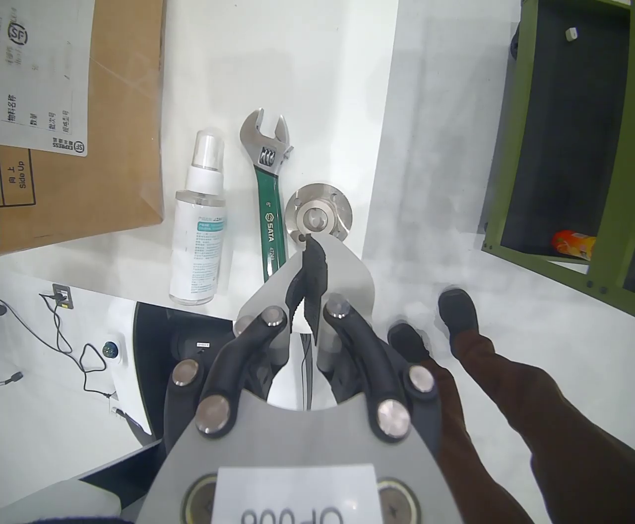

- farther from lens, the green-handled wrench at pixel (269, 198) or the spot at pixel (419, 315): the spot at pixel (419, 315)
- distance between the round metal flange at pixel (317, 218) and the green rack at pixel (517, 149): 678 millimeters
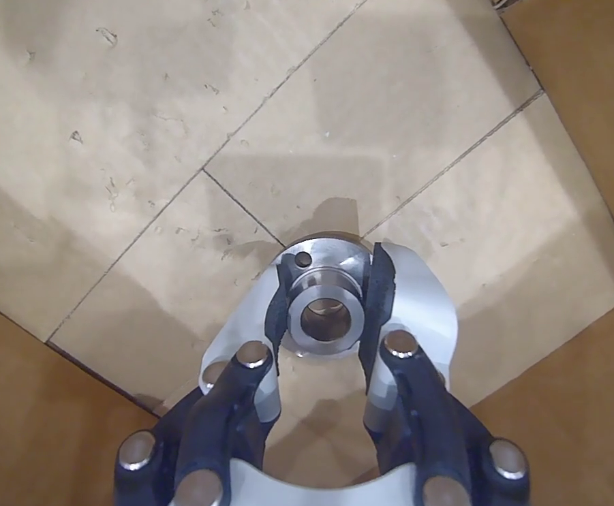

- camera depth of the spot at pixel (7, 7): 102 millimeters
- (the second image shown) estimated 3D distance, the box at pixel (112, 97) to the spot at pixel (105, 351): 106 millimeters
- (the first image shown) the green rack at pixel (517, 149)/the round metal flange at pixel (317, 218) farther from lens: the green rack
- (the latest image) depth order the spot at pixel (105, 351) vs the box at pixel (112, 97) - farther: the spot at pixel (105, 351)
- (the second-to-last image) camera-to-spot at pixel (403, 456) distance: 50 millimeters
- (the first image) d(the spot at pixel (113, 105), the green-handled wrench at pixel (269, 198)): 127 millimeters
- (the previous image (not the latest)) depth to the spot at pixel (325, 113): 182 millimeters
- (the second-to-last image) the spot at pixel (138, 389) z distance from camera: 650 millimeters
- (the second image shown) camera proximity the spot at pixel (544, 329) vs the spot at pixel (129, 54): the spot at pixel (129, 54)
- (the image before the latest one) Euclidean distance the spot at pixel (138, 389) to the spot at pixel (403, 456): 855 millimeters
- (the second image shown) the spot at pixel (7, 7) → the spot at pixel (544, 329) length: 239 millimeters
